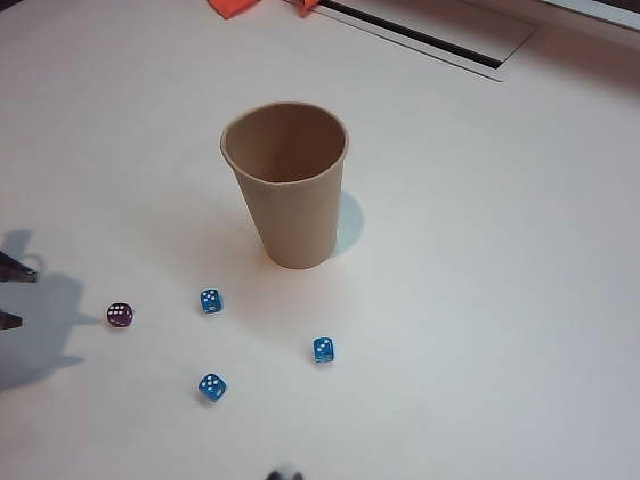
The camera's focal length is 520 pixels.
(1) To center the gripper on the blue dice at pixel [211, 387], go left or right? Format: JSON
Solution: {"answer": "left"}
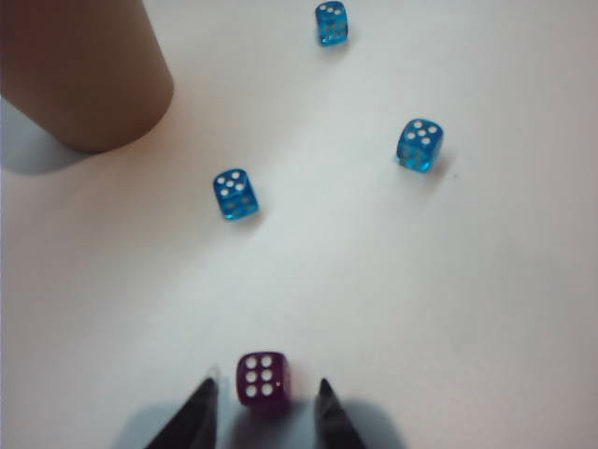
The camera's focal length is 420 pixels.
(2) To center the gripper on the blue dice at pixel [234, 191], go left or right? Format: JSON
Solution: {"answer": "left"}
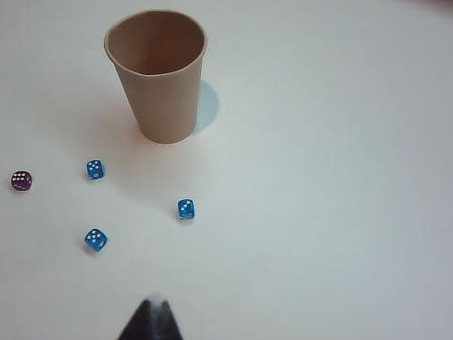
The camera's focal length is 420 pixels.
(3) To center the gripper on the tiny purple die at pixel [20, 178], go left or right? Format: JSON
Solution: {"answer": "left"}
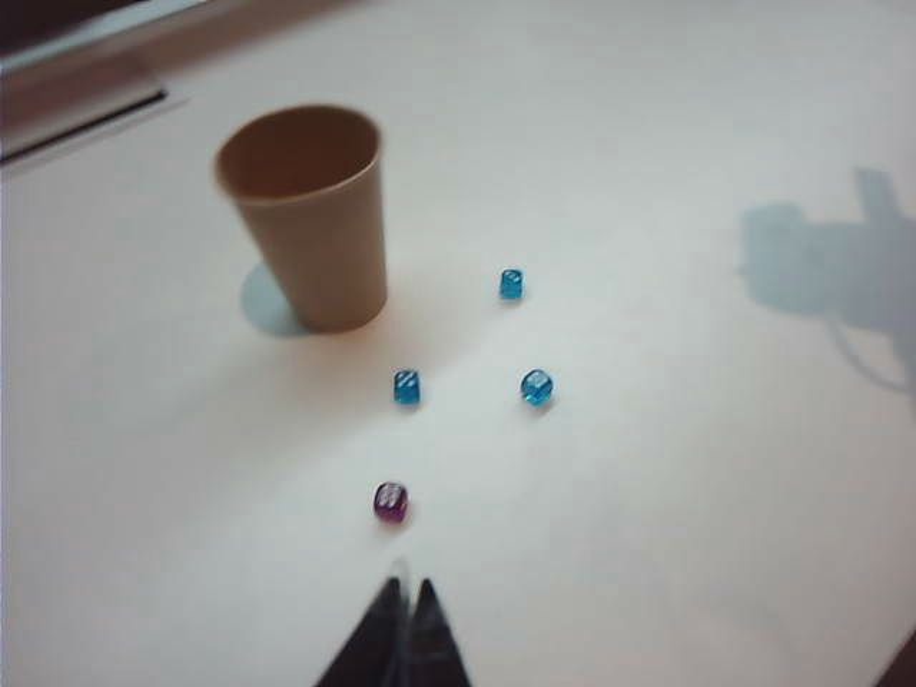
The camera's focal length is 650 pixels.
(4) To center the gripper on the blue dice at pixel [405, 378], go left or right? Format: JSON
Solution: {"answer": "left"}
